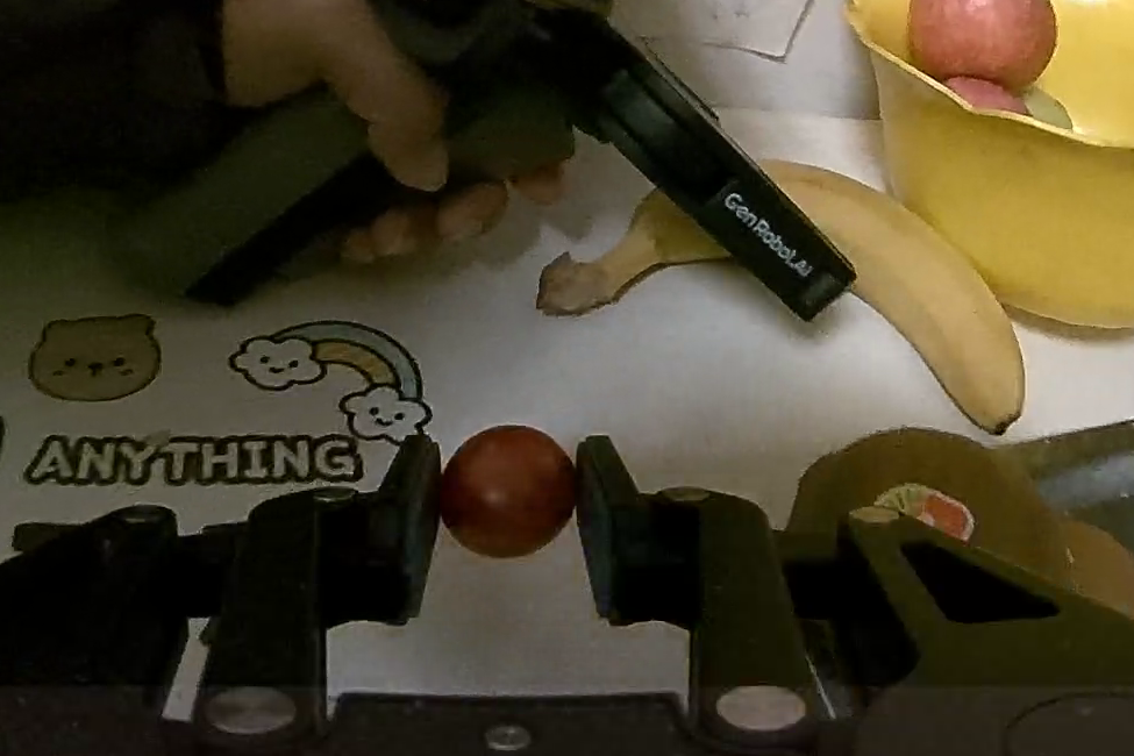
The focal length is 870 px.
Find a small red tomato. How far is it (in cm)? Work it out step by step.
Pixel: (507, 485)
Edges: (508, 426), (508, 557)
Size in the image = 557 - 426 = 131 px
Actual size ~ 2.0 cm
Distance = focal length * actual size / size in the image = 870 * 2.0 / 131 = 13.3 cm
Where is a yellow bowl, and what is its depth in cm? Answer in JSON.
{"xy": [1127, 218], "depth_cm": 21.9}
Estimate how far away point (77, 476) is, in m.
0.195
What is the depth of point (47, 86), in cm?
19.1
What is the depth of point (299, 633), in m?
0.067
